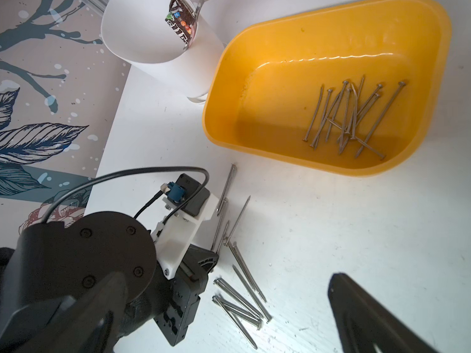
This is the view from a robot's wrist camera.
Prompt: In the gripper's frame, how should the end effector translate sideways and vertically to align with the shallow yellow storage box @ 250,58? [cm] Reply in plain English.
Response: The sideways and vertical offset from the gripper's axis to the shallow yellow storage box @ 250,58 is 3.4 centimeters right and 7.6 centimeters up.

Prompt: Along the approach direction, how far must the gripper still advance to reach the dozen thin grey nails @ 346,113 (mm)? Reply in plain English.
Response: Along the tool axis, the dozen thin grey nails @ 346,113 sits beyond the tool tip by 188 millimeters.

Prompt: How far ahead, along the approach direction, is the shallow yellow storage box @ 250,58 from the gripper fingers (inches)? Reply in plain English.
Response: The forward offset of the shallow yellow storage box @ 250,58 from the gripper's fingertips along the gripper's axis is 11.6 inches.

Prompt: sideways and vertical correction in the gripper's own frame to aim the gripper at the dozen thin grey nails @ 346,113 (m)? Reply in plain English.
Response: Aligning the claw with the dozen thin grey nails @ 346,113 in gripper coordinates takes 0.140 meters right and 0.024 meters up.

